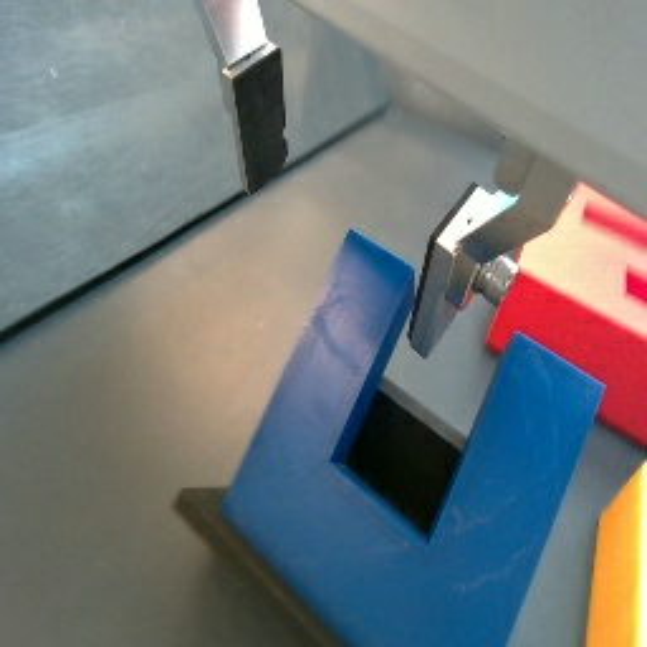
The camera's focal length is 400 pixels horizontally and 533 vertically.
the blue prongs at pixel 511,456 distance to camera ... 130 millimetres.
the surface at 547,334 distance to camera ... 251 millimetres.
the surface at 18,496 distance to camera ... 175 millimetres.
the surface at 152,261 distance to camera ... 286 millimetres.
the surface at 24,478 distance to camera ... 180 millimetres.
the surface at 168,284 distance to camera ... 273 millimetres.
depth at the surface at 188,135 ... 323 millimetres.
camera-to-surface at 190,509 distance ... 144 millimetres.
